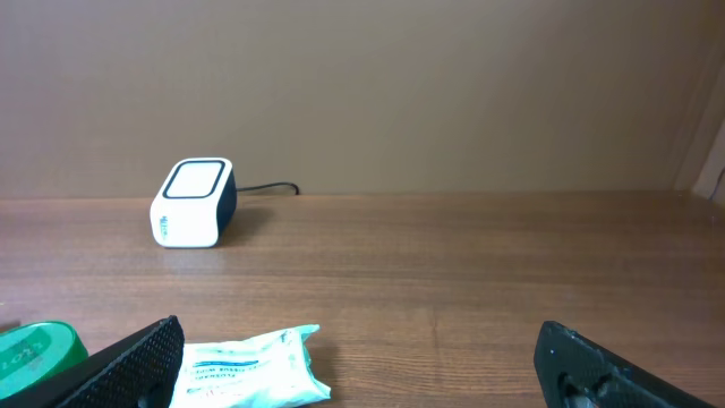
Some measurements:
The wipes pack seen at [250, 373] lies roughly 215 millimetres from the fingertips.
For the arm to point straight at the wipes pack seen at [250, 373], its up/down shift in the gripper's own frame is 157 millimetres down.
